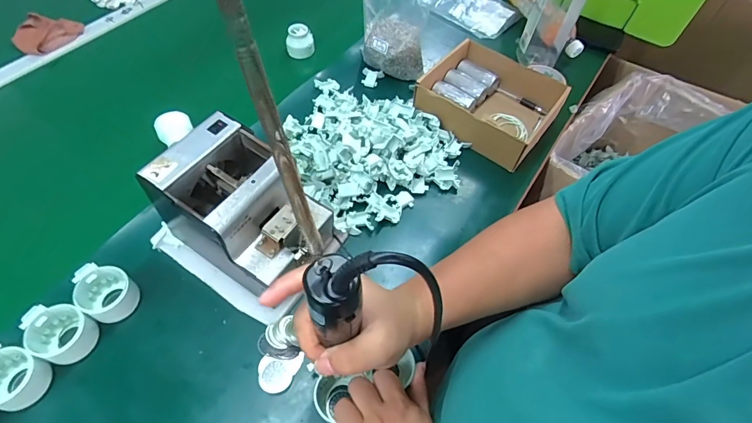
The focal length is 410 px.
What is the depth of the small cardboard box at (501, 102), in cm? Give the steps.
Edge pixels: (433, 66), (544, 133)
Actual size ≈ 23.1 cm
Size in the image = √((544 − 433)² + (133 − 66)²) = 130 px
Distance from the camera = focal length × actual size ÷ size in the image = 410 × 23.1 ÷ 130 = 72.9 cm
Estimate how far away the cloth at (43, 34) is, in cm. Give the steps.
Edge pixels: (20, 24), (80, 35)
Actual size ≈ 12.6 cm
Size in the image = √((80 − 20)² + (35 − 24)²) = 61 px
Distance from the camera = focal length × actual size ÷ size in the image = 410 × 12.6 ÷ 61 = 84.7 cm
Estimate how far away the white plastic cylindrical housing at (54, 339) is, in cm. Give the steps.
Edge pixels: (23, 334), (99, 334)
Actual size ≈ 9.1 cm
Size in the image = 99 − 23 = 76 px
Distance from the camera = focal length × actual size ÷ size in the image = 410 × 9.1 ÷ 76 = 49.1 cm
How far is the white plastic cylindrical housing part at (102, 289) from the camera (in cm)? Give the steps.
Edge pixels: (72, 293), (140, 293)
Actual size ≈ 8.6 cm
Size in the image = 140 − 72 = 68 px
Distance from the camera = focal length × actual size ÷ size in the image = 410 × 8.6 ÷ 68 = 51.9 cm
